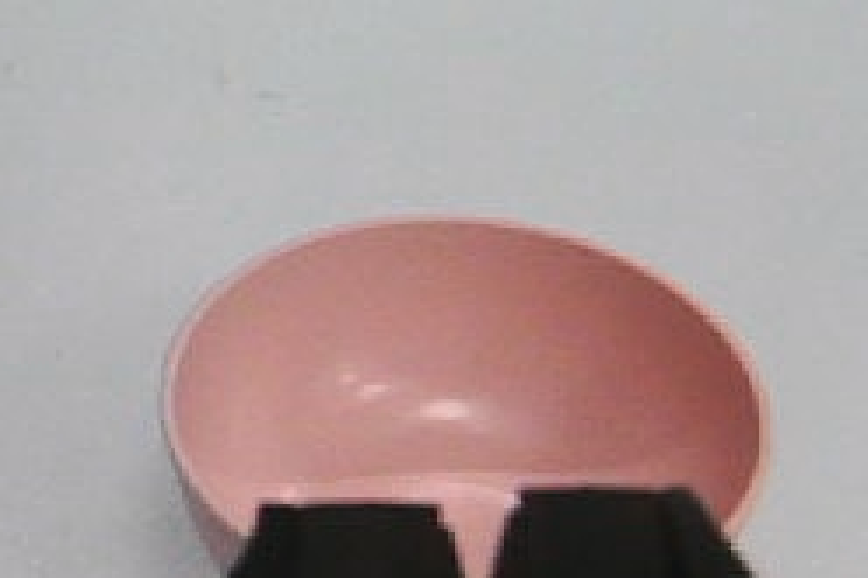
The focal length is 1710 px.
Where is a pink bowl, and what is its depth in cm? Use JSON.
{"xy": [435, 362], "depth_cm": 45.3}
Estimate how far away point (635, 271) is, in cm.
43.1
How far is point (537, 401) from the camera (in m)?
0.45
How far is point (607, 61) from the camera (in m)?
0.64
